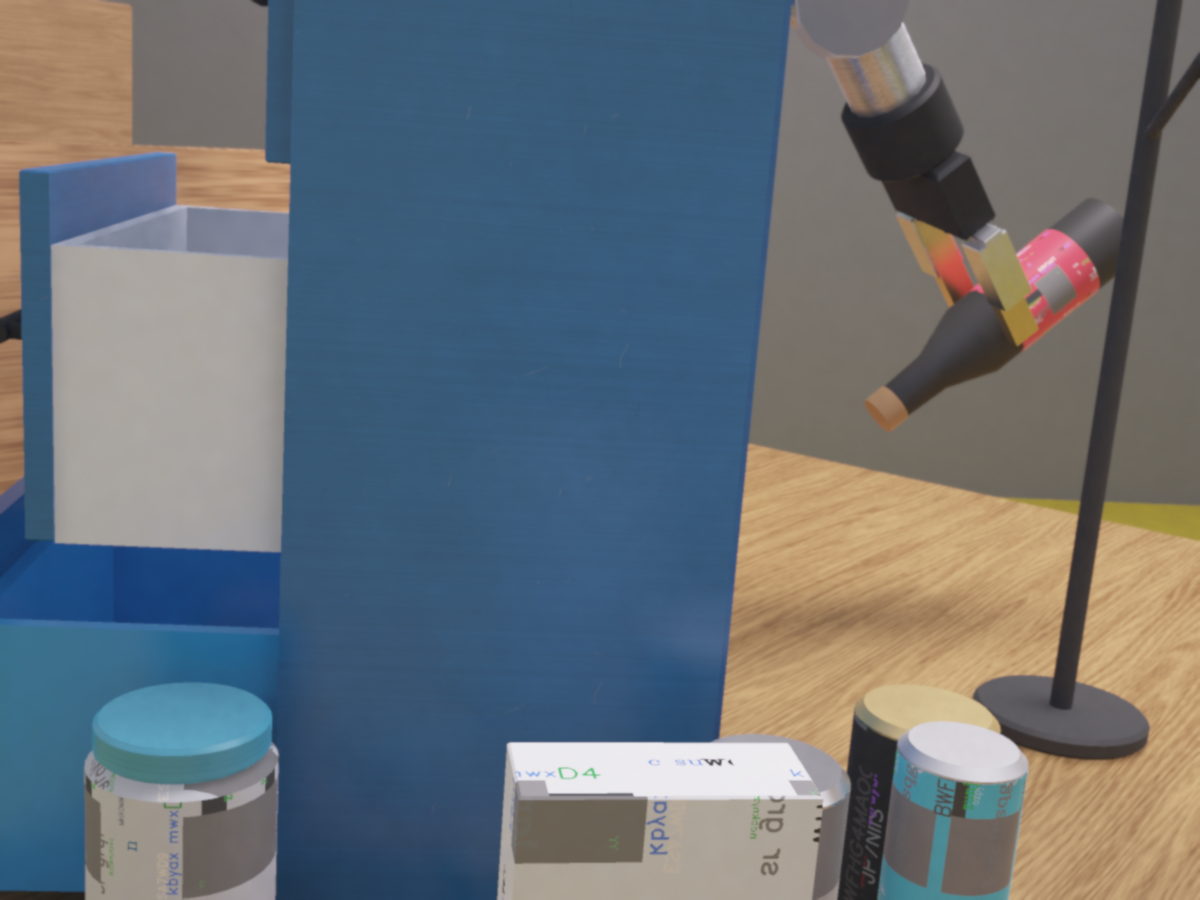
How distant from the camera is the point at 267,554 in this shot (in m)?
0.905

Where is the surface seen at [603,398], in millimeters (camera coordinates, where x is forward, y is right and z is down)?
(623, 2, -23)

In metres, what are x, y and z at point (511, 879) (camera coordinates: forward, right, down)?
(0.430, -0.027, 0.129)

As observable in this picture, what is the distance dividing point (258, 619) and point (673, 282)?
431 mm

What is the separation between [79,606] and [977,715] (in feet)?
1.641

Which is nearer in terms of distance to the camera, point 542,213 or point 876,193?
point 542,213

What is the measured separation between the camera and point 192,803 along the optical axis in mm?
556

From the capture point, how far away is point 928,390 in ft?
3.484

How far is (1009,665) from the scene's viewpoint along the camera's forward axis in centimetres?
107.0

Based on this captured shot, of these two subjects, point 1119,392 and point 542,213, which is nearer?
point 542,213

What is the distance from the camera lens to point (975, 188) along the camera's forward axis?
3.188 ft

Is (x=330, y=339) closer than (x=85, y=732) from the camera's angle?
Yes

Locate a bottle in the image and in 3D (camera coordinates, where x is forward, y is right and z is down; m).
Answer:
[977, 327], at (1.050, 0.278, -0.090)

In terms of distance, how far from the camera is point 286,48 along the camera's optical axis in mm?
587

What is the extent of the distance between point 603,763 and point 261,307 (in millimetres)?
273

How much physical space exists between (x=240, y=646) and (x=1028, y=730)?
20.66 inches

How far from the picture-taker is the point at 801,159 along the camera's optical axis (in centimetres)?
400.2

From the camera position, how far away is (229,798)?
564 mm
